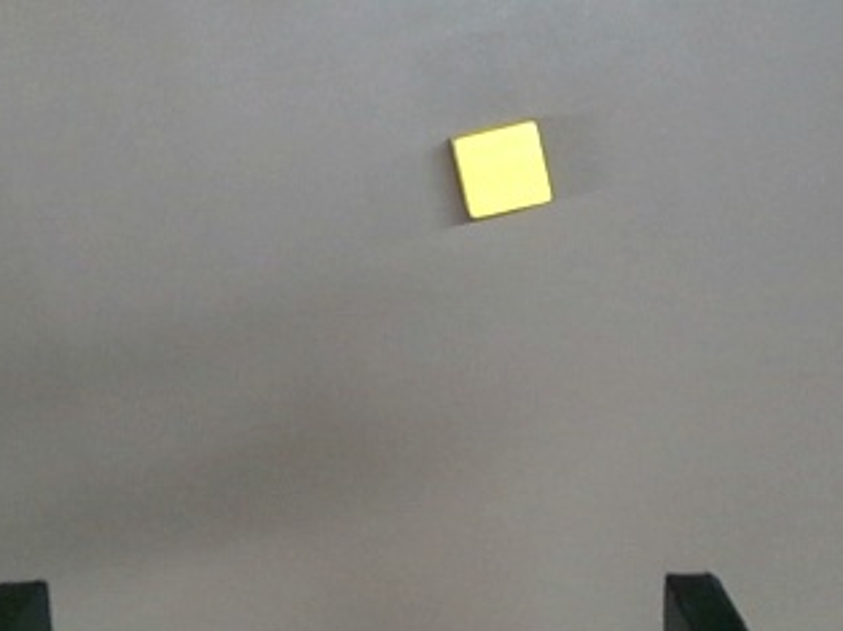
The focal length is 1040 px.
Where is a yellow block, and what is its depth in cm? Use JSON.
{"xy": [503, 162], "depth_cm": 63.1}
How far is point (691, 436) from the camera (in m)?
0.69
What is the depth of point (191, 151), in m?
0.66
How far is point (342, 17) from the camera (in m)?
0.65
